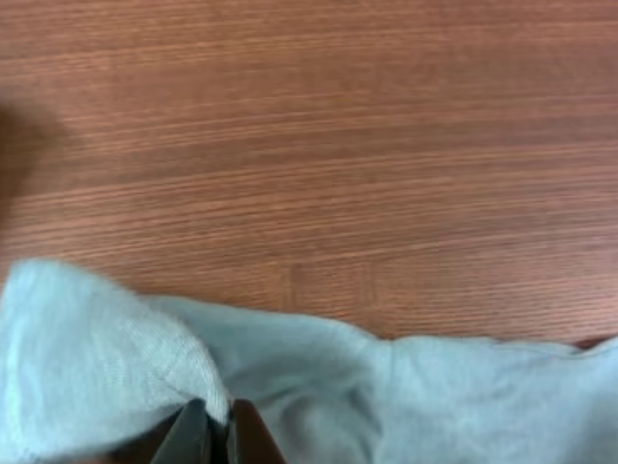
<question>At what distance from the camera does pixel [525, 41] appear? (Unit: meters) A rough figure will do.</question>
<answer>about 0.29 m</answer>
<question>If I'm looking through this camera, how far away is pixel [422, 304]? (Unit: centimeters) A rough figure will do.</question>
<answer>about 25 cm</answer>
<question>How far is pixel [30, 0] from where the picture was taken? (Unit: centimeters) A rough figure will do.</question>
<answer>about 24 cm</answer>
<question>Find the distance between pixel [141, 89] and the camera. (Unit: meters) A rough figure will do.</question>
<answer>about 0.24 m</answer>
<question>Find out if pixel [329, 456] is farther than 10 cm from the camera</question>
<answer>yes</answer>
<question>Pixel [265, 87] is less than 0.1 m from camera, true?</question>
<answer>no</answer>
